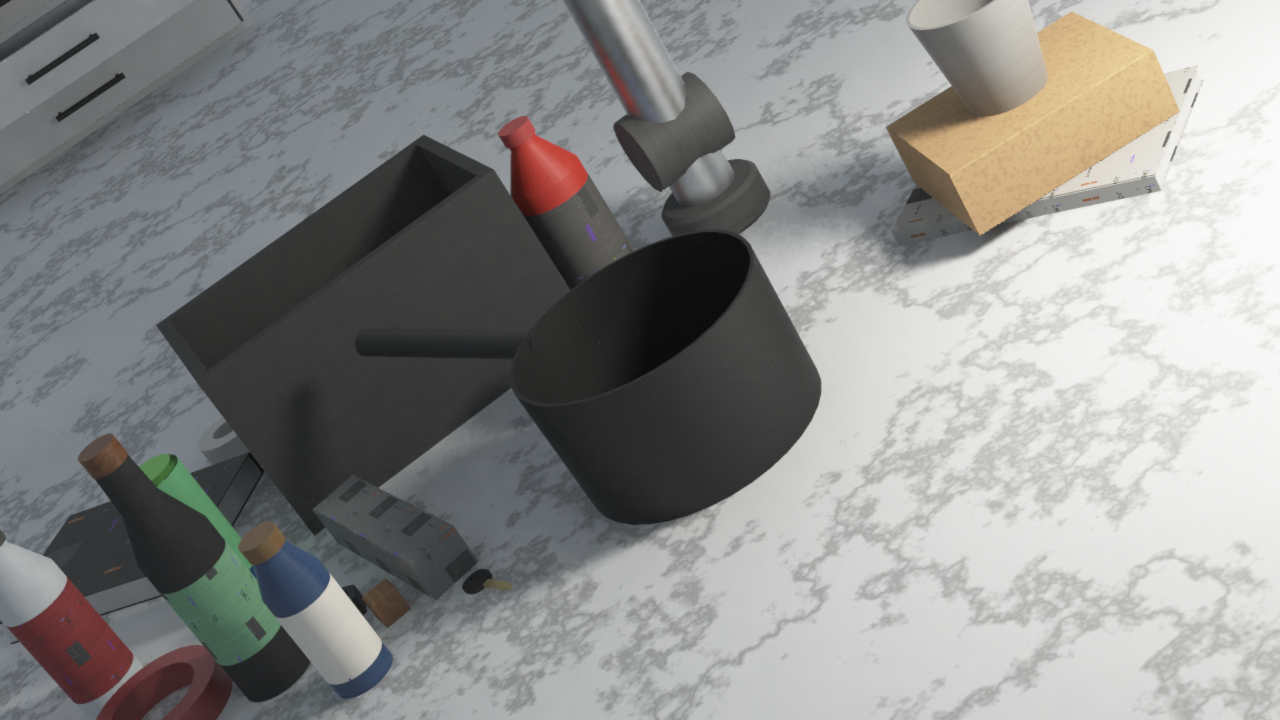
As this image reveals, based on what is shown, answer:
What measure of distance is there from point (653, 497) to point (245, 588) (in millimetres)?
315

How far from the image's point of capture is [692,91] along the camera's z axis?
1.607 meters

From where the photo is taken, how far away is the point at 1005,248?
138.6 centimetres

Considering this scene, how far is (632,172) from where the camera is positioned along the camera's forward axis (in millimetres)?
1880

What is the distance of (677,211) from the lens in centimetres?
165.4

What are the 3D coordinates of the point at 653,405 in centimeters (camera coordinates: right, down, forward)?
(0.9, 3.1, 126.2)

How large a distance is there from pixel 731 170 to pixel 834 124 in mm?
132

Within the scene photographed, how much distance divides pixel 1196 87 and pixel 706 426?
0.482 m

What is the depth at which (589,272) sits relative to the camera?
163.9 cm

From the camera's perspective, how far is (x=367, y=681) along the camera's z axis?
1.335 meters

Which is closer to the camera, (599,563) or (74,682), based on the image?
(599,563)

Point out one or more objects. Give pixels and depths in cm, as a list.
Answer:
- block (386, 603): 138.9 cm
- bottle (561, 204): 160.7 cm

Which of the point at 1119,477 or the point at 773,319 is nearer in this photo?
the point at 1119,477

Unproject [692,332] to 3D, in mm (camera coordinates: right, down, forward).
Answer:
(41, -21, 1454)

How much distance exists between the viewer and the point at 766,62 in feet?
6.358

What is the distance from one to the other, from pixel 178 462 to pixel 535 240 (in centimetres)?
34.9

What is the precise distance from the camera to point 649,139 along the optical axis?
62.83 inches

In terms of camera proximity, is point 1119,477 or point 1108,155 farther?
point 1108,155
